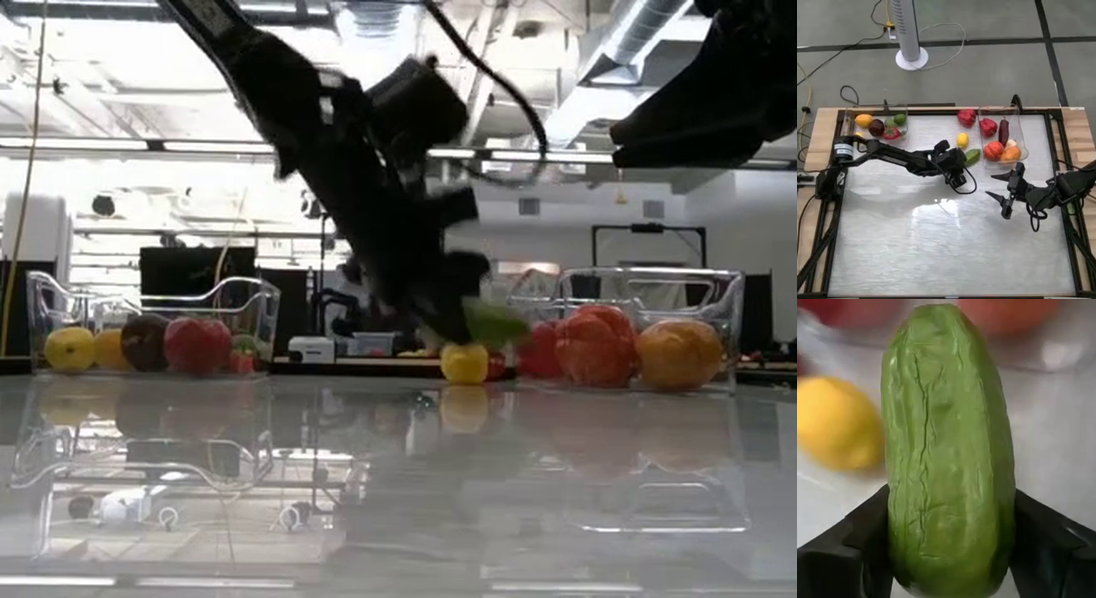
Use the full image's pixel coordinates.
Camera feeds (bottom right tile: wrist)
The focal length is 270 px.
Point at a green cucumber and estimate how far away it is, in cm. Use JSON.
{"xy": [945, 440], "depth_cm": 7.7}
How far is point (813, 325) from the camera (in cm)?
23.4
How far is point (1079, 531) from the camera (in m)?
0.066
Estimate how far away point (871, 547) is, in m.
0.064
